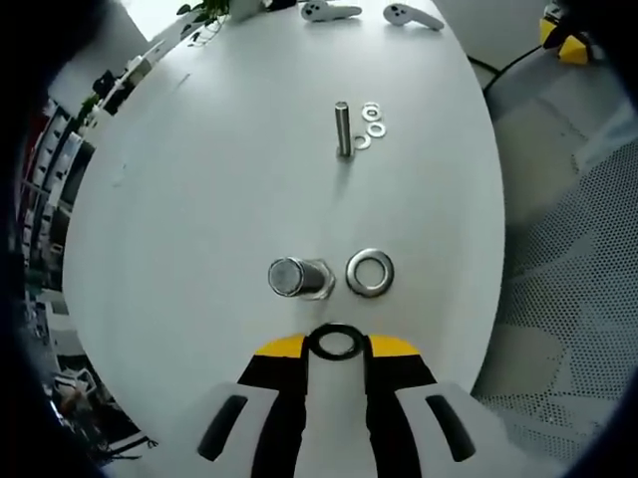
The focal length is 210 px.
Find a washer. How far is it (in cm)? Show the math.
Position in the image: (369, 254)
Opposite edges: (370, 248), (370, 297)
Apparent size = 297 - 248 = 49 px
Physical size: about 3.7 cm
Distance = focal length * physical size / apparent size = 210 * 3.7 / 49 = 15.9 cm
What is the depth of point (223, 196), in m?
0.19
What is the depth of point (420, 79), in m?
0.20
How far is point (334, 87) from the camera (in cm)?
20.8
